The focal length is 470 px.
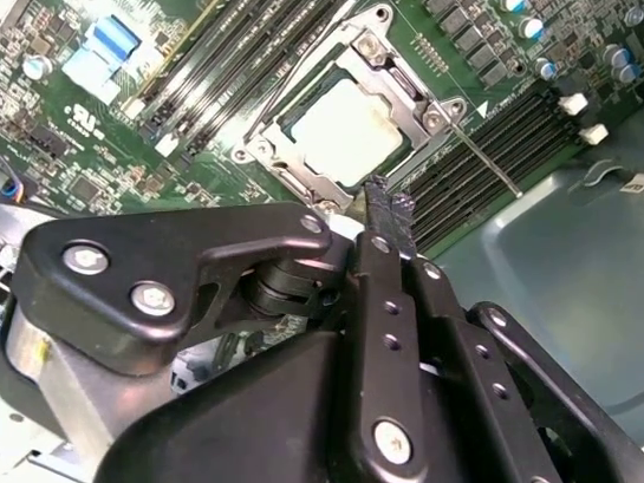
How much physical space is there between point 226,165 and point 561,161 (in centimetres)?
17.3

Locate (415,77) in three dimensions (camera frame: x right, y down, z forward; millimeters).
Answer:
(43, -75, 213)

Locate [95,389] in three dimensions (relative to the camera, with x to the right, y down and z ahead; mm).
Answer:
(-32, 21, 68)

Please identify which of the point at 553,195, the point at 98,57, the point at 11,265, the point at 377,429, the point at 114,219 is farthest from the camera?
the point at 11,265

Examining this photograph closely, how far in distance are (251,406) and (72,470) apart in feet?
0.783

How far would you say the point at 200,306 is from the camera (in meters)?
0.096

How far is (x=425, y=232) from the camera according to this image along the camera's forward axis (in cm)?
25.9

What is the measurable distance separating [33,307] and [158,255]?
0.020 m

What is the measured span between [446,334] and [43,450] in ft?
0.765

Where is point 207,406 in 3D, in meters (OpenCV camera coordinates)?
(-0.015, 0.022, 0.063)

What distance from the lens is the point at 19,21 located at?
0.208m

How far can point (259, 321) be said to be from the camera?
0.107 metres

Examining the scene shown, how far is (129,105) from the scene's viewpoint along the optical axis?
208mm

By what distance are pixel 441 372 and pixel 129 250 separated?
62mm

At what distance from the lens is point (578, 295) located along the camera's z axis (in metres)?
0.187

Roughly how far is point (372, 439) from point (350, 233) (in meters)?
0.078

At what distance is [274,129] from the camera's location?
0.738 feet

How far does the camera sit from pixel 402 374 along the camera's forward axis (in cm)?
7.5

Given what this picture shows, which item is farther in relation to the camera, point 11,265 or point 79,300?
point 11,265

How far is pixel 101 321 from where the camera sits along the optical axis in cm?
6.6

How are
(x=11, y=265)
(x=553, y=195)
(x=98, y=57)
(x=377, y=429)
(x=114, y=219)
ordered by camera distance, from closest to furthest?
(x=377, y=429) < (x=114, y=219) < (x=98, y=57) < (x=553, y=195) < (x=11, y=265)

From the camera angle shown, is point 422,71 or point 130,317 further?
point 422,71

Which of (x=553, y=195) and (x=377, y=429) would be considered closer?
(x=377, y=429)
